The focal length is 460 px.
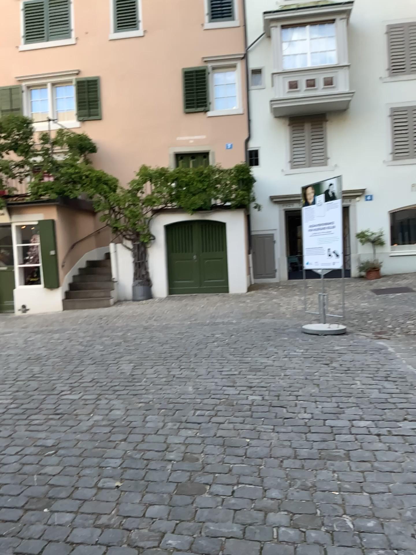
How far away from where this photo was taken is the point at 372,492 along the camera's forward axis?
96.9 inches

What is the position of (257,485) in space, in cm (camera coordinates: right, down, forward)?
(28, 119, 256)

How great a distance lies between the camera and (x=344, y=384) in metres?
4.24

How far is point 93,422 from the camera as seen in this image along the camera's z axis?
11.7 feet

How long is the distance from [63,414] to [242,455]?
166 cm

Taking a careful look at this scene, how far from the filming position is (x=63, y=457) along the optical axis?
3000 millimetres

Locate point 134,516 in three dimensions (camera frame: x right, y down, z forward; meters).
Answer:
(-0.37, 1.24, 2.33)

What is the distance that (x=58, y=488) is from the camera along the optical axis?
262cm

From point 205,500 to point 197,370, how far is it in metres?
2.49

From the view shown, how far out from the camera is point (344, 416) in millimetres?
3500

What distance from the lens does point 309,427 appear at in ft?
10.9

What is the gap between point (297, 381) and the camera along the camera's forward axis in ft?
14.4

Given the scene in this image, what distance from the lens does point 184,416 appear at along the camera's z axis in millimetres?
3633

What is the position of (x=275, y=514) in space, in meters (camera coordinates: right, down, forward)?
(0.34, 1.20, 2.29)
